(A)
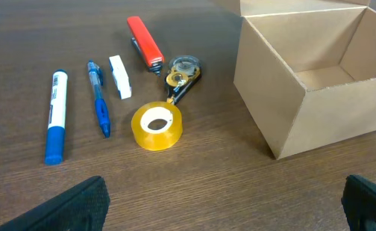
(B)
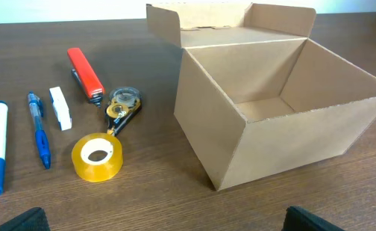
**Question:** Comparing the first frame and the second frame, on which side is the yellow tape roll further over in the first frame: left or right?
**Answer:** Right

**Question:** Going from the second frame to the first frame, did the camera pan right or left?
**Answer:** Left

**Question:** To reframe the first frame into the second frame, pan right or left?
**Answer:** Right

